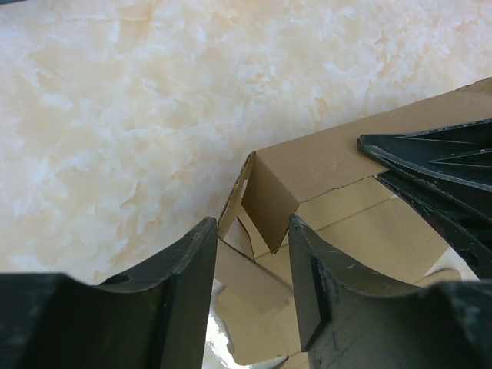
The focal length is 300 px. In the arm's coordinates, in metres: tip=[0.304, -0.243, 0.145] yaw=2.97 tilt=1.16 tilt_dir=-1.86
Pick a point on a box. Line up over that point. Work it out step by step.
Box: at (315, 177)
Where the gripper would land: (216, 244)
Gap right in the picture ≈ 0.034 m
Gap up in the picture ≈ 0.026 m
Picture right, in the arm's axes = (cos(yaw), sin(yaw)) = (cos(2.97), sin(2.97)) = (-0.985, 0.171)
Picture up, in the arm's axes = (-sin(yaw), cos(yaw)) = (-0.171, -0.985)
Move = gap right * picture right + gap up * picture up = 0.034 * (-0.985, 0.171) + 0.026 * (-0.171, -0.985) = (-0.038, -0.020) m
New position = tip + move = (0.304, -0.243) + (-0.038, -0.020) = (0.266, -0.263) m
Length of the move = sqrt((-0.038)^2 + (-0.020)^2) = 0.043 m
Lined up before moving (within 0.02 m)? 0.043 >= 0.02, so no
